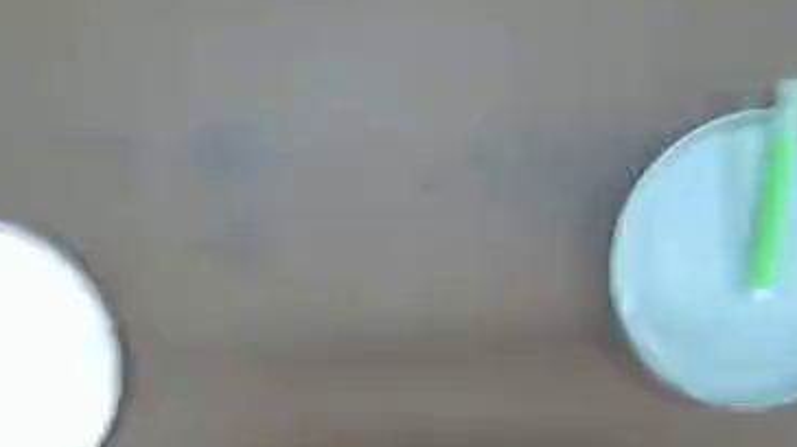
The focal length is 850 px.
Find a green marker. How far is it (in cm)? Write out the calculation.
Position in the image: (771, 226)
Edges: (761, 293), (792, 80)
Apparent span = sqrt((792 - 761)^2 + (293 - 80)^2) = 215 px
Real span: about 13.1 cm
Depth = focal length * real span / apparent span = 850 * 13.1 / 215 = 51.8 cm
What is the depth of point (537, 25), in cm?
52.2
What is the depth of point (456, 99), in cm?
52.9
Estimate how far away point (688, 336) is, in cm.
54.9
